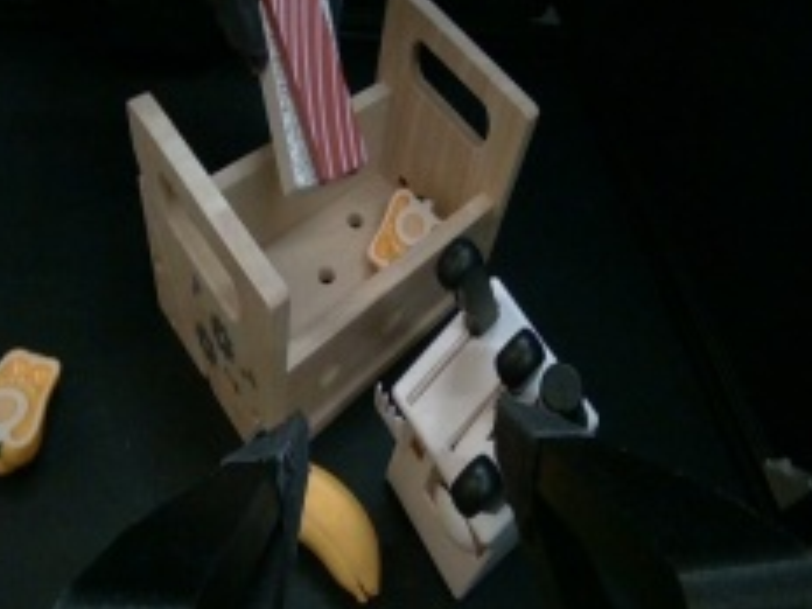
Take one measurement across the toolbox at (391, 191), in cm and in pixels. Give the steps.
True size ≈ 26.0 cm
Edges: (160, 295), (534, 128)
Size in pixels = √((534 − 160)² + (295 − 128)²) = 410 px
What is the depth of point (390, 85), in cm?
42.8
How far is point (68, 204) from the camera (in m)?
0.425
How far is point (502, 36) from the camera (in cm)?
60.0
